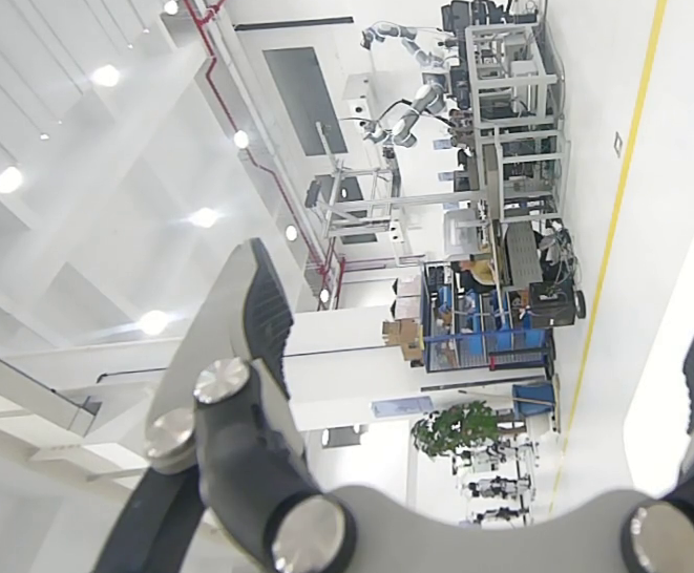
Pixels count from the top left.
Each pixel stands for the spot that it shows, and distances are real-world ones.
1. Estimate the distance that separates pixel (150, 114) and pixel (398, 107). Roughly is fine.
111 in
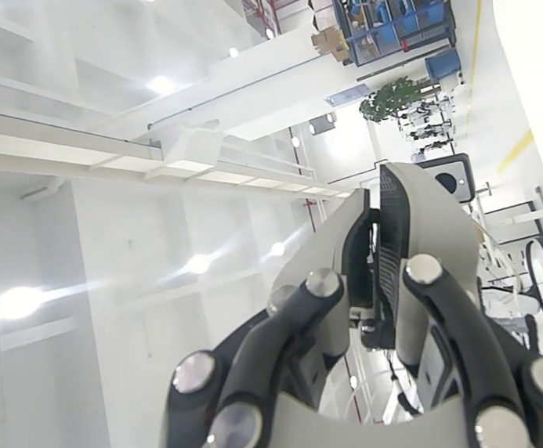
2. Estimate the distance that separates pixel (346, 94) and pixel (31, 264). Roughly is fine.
187 in
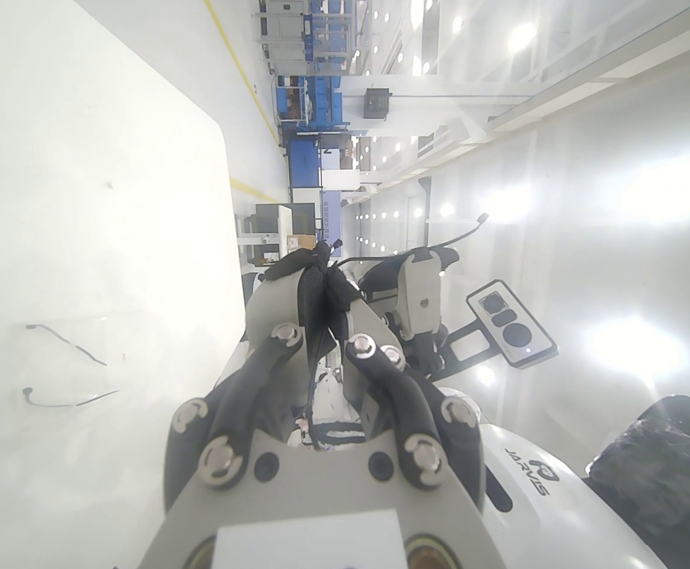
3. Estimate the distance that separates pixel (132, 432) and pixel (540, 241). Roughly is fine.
207 in
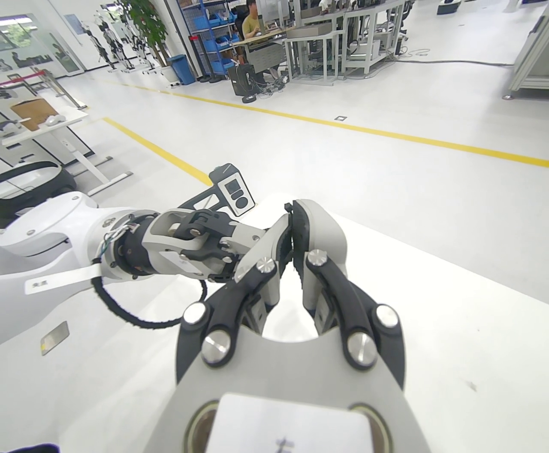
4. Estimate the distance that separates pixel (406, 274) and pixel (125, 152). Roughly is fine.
138 in
